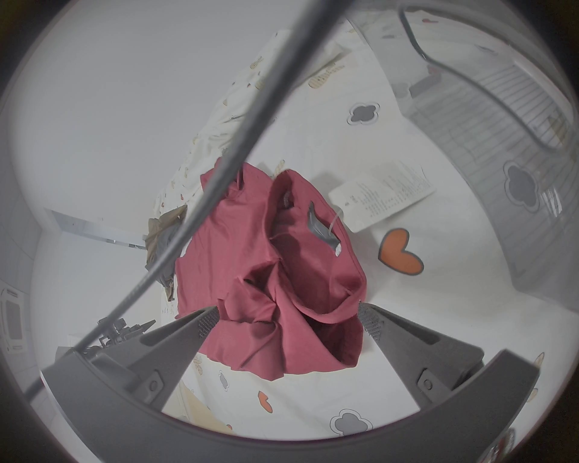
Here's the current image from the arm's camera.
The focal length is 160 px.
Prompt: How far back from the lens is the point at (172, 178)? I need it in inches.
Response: Somewhere near 36.8 in.

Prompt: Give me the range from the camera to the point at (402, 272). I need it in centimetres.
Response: The point at (402, 272) sits about 11.0 cm away.

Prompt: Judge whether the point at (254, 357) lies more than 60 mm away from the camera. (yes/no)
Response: yes

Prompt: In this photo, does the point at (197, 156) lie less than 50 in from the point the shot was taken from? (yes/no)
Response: yes

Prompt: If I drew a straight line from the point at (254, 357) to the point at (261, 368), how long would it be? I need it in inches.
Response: My estimate is 0.5 in.

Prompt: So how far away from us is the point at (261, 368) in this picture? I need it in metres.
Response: Depth: 0.131 m.

